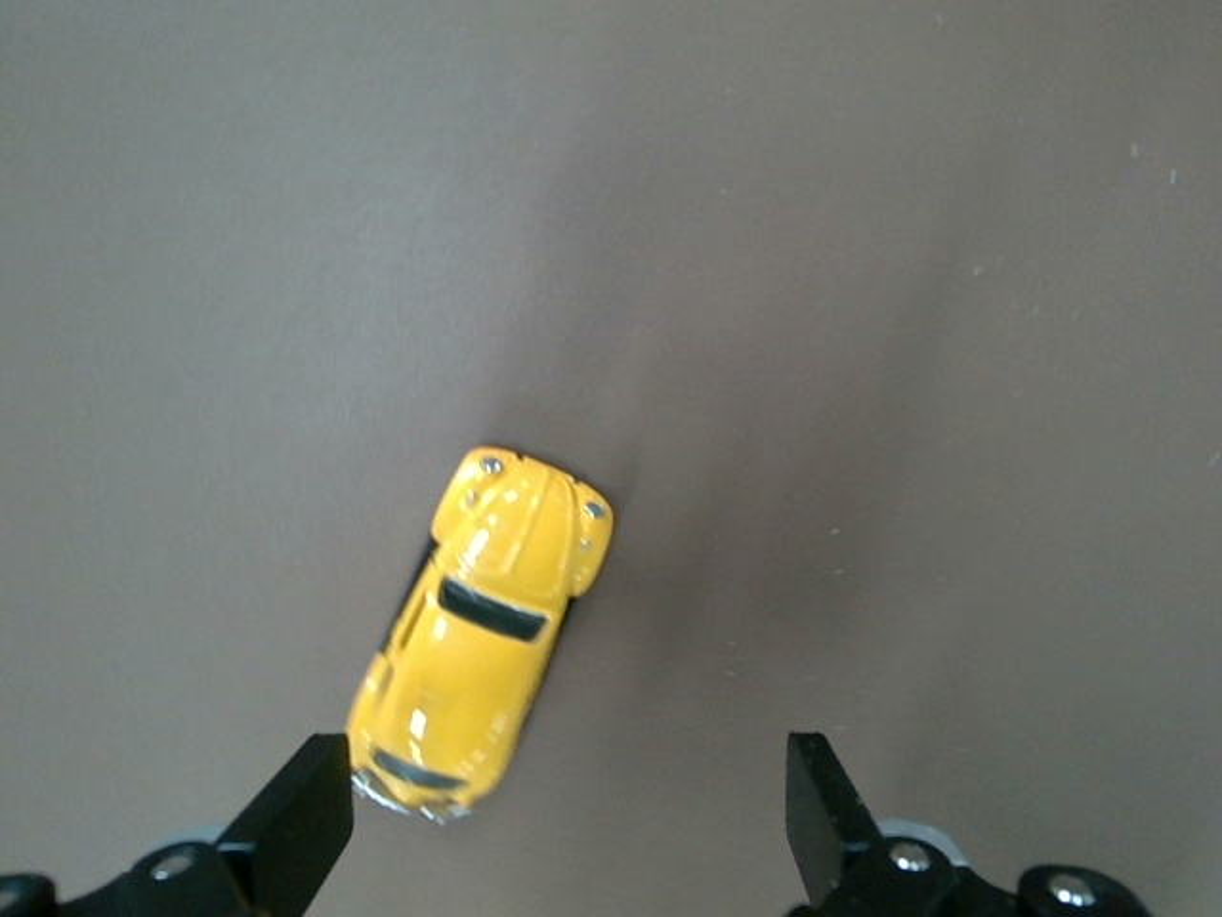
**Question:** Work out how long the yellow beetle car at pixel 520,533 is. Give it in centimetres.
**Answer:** 10.9

